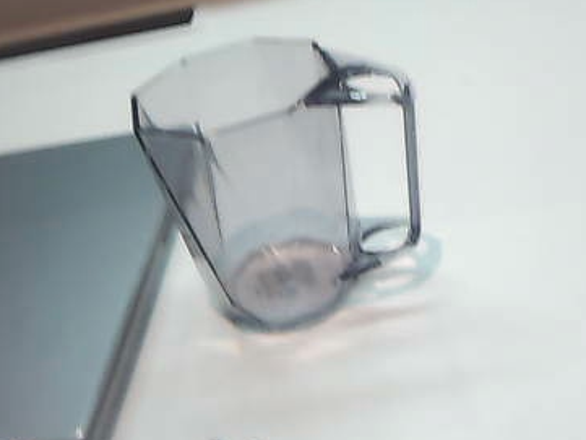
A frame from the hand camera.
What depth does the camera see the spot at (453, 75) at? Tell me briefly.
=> The camera is separated from the spot at (453, 75) by 46.1 centimetres.
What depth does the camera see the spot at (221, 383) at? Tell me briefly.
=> The camera is separated from the spot at (221, 383) by 29.5 centimetres.
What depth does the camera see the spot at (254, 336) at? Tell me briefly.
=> The camera is separated from the spot at (254, 336) by 31.2 centimetres.
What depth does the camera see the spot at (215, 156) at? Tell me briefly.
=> The camera is separated from the spot at (215, 156) by 25.5 centimetres.
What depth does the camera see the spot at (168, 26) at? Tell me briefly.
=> The camera is separated from the spot at (168, 26) by 65.3 centimetres.
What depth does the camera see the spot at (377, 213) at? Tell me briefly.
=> The camera is separated from the spot at (377, 213) by 36.3 centimetres.
